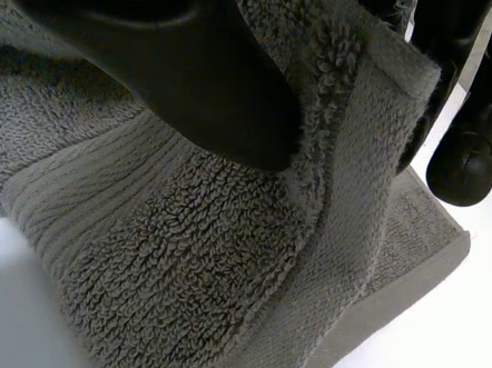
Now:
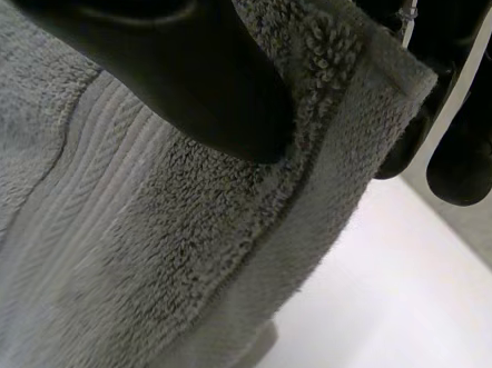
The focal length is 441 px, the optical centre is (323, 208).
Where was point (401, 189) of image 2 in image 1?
out of view
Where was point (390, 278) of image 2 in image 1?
out of view
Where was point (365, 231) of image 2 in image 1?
out of view
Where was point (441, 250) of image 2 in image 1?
out of view
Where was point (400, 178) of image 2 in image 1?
out of view
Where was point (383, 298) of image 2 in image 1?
out of view
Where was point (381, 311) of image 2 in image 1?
out of view
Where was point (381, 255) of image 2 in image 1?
out of view
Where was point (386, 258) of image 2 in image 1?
out of view
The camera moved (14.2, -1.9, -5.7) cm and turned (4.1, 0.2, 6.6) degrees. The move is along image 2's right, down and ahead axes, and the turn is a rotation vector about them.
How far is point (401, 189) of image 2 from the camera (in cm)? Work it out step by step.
Match in image 1: out of view, so can't triangulate
Depth by eye: about 66.8 cm
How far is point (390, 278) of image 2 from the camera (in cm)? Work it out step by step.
Match in image 1: out of view, so can't triangulate
Depth by eye: about 50.5 cm
